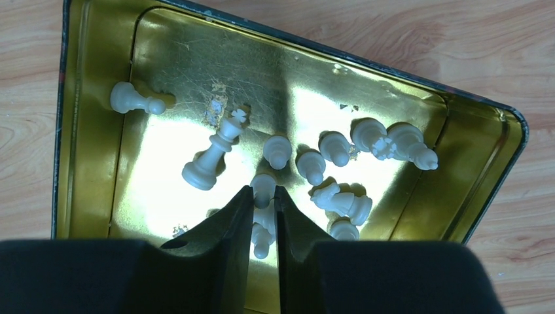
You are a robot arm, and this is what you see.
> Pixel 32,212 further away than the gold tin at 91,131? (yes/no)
yes
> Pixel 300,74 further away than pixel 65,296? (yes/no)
yes
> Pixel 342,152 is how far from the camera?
about 0.145 m
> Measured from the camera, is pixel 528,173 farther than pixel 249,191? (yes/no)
yes
